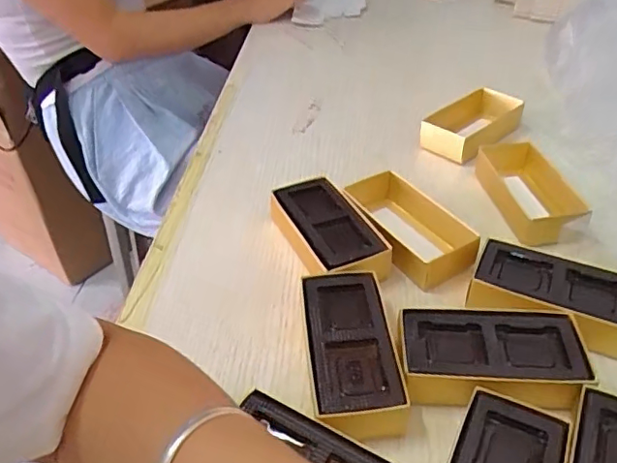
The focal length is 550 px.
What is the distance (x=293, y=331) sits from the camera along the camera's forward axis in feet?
1.32

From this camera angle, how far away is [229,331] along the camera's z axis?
0.41m

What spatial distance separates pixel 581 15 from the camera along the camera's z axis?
614mm

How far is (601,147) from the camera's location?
0.56m

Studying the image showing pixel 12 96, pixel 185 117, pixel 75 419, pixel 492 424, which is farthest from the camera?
pixel 12 96

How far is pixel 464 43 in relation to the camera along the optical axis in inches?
40.69

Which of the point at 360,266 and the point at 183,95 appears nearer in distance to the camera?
the point at 360,266

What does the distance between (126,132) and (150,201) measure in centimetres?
12.0

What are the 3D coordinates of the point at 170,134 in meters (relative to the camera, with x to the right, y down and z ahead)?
(-0.230, -0.163, 0.935)

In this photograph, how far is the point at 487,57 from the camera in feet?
3.30

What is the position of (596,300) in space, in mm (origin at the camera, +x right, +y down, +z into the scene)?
(209, 50, 393)

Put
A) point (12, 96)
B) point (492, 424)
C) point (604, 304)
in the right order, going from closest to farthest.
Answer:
1. point (492, 424)
2. point (604, 304)
3. point (12, 96)

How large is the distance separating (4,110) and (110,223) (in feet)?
1.05

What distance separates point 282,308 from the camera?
42.6 cm

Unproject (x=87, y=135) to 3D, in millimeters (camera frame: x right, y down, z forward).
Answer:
(-363, -159, 927)

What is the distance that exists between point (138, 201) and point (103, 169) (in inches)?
3.12

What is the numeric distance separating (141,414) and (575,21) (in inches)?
24.79

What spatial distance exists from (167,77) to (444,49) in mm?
508

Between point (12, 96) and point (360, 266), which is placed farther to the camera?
point (12, 96)

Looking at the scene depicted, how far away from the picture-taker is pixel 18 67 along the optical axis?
3.094 ft

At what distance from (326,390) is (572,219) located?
252 mm

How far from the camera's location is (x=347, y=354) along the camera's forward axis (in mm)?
351
